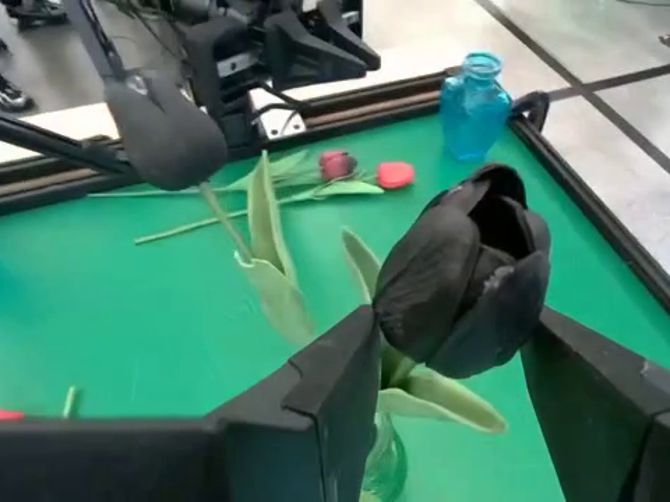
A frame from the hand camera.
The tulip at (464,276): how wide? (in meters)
0.033
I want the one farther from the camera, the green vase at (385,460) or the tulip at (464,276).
green vase
